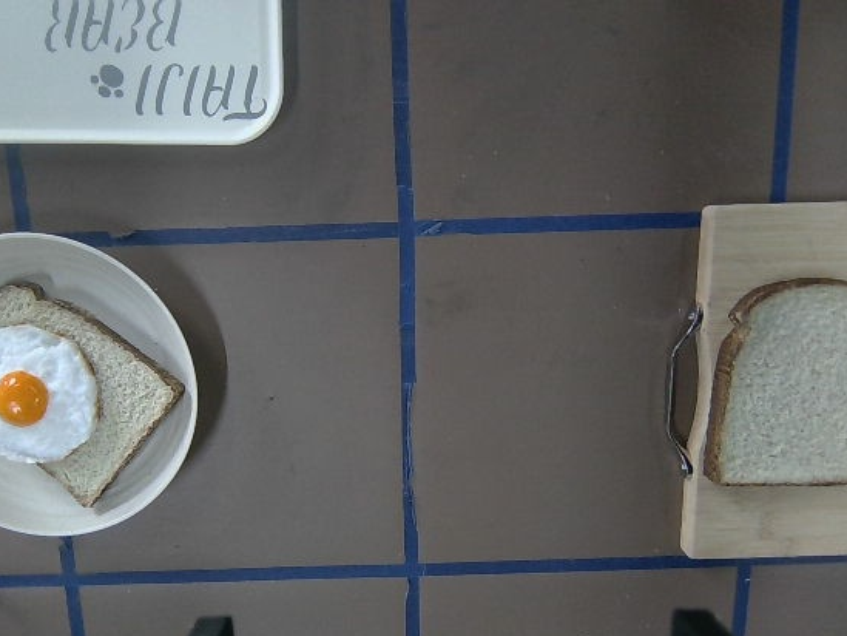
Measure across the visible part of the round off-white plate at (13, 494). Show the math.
True span ≈ 19.8 cm
Edges: (47, 235), (47, 534)
Apparent span = 534 - 235 = 299 px
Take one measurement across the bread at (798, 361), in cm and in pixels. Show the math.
True span ≈ 13.5 cm
Edges: (789, 484), (805, 278)
Apparent span = √((805 - 789)² + (484 - 278)²) = 207 px
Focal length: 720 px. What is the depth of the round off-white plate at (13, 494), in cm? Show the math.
Depth = focal length × true span / apparent span = 720 × 19.8 / 299 = 47.7 cm
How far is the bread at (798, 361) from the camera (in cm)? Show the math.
Depth = focal length × true span / apparent span = 720 × 13.5 / 207 = 47.0 cm
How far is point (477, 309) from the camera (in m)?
0.471
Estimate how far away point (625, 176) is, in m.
0.453
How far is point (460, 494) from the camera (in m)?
0.499
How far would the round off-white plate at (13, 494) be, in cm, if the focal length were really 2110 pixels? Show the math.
Depth = focal length × true span / apparent span = 2110 × 19.8 / 299 = 139.7 cm
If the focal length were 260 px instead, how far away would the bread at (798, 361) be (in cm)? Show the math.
Depth = focal length × true span / apparent span = 260 × 13.5 / 207 = 17.0 cm
